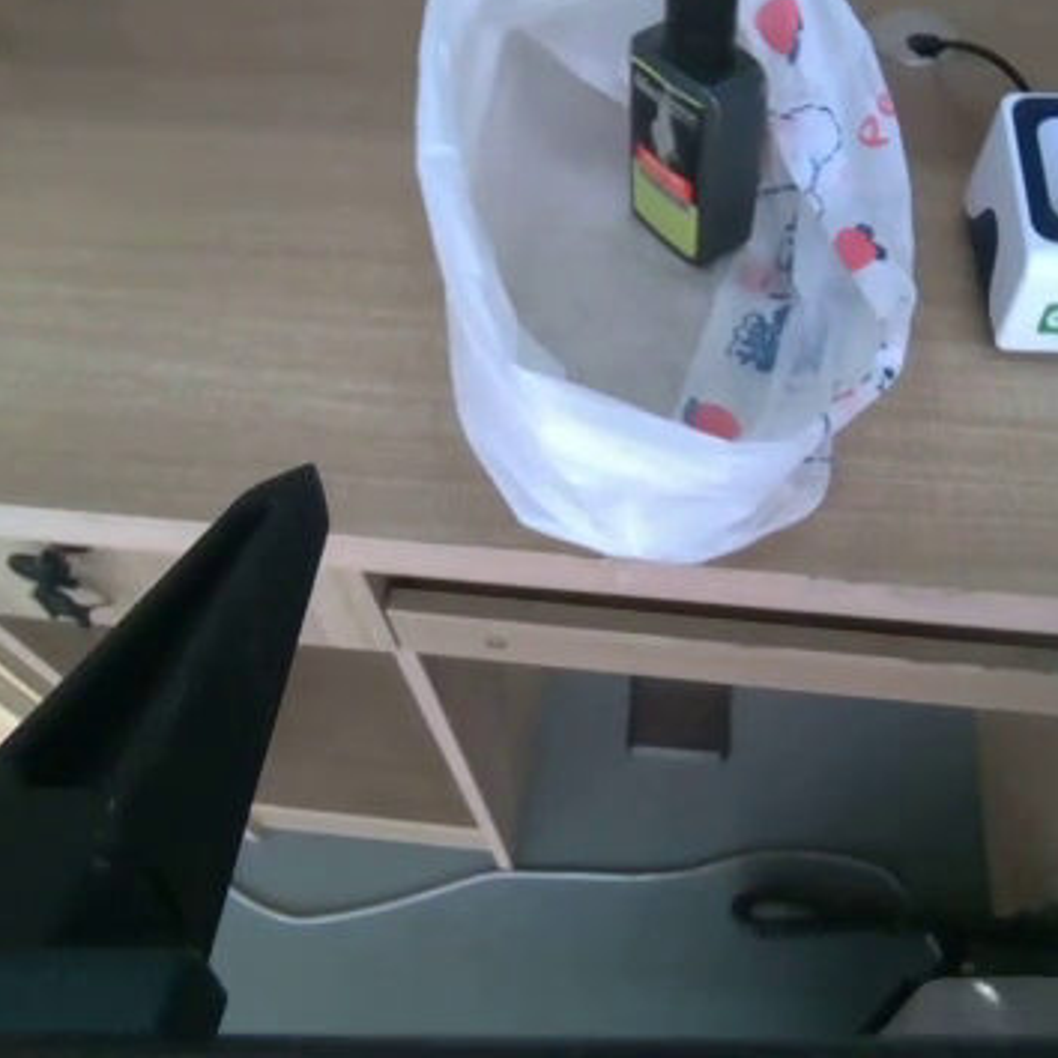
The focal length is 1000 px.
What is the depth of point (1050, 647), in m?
0.476
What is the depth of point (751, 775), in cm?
108.1
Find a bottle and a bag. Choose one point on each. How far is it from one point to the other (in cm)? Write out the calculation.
Bottle: pixel (694, 73), depth ≈ 41.8 cm
Bag: pixel (661, 381), depth ≈ 45.0 cm
Offset across the image ≈ 12.6 cm
Depth offset = 45.0 − 41.8 = 3.2 cm
Straight-line distance = √(offset across the image² + depth offset²) = √(12.6² + 3.2²) = 13.0 cm
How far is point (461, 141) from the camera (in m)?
0.390
